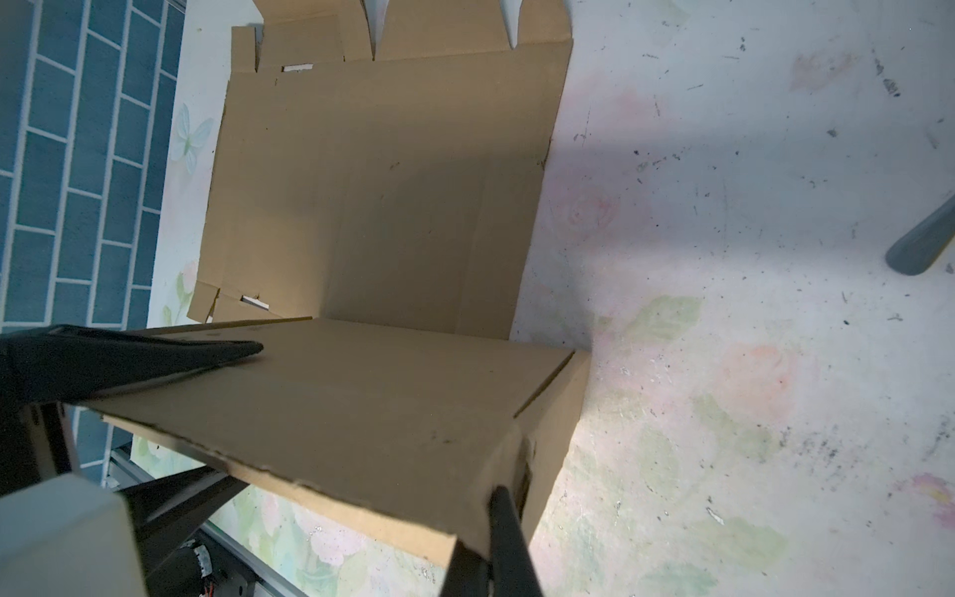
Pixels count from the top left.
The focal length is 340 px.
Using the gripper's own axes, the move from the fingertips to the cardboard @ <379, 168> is 4.1 inches left, 2.2 inches up and 12.2 inches forward.
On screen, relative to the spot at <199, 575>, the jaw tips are higher.
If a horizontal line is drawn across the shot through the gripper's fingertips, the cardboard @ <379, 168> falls above it.
